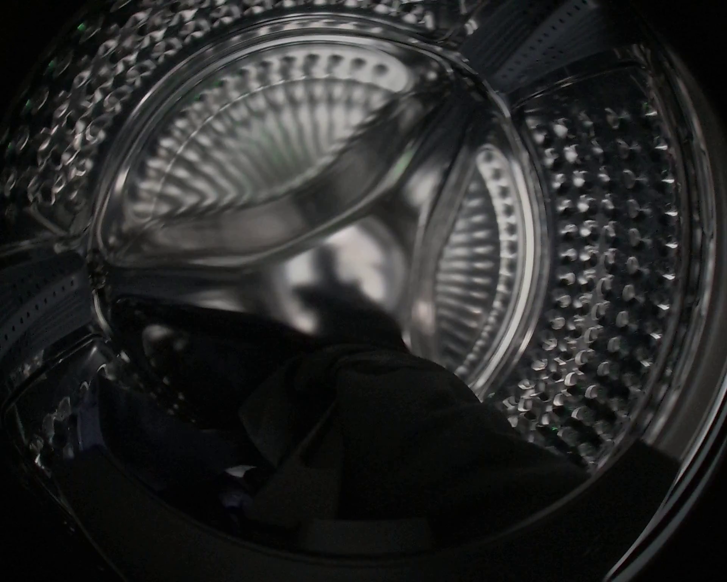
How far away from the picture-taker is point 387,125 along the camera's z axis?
4.22 inches

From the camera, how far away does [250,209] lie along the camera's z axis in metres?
0.107

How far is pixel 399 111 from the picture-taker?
0.105 metres

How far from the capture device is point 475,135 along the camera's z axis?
13.0 centimetres

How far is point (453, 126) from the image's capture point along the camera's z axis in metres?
0.119

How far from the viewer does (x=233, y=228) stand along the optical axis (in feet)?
0.349

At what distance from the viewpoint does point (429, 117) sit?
0.112 meters

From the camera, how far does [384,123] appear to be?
0.107 m

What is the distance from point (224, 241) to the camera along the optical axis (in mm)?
107
